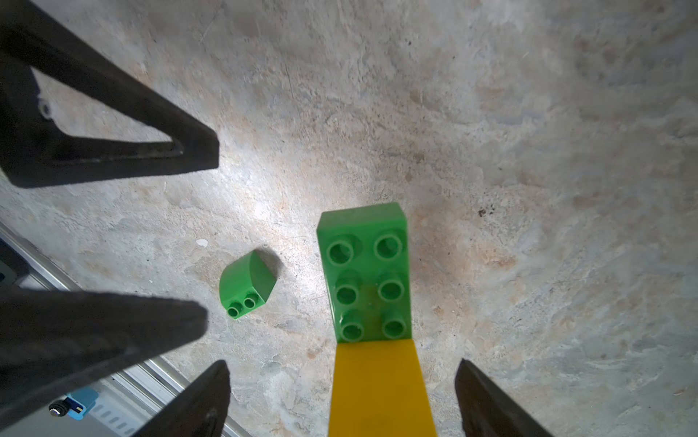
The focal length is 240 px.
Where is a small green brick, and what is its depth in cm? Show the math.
Location: (248, 281)
Edge pixels: (231, 263), (258, 307)
Apparent span = √((258 - 231)² + (307 - 263)²) = 52 px
True span ≈ 4.1 cm
Depth = focal length × true span / apparent span = 240 × 4.1 / 52 = 18.9 cm
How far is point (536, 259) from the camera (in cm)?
18.9
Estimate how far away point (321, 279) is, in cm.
20.6
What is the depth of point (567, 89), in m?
0.148
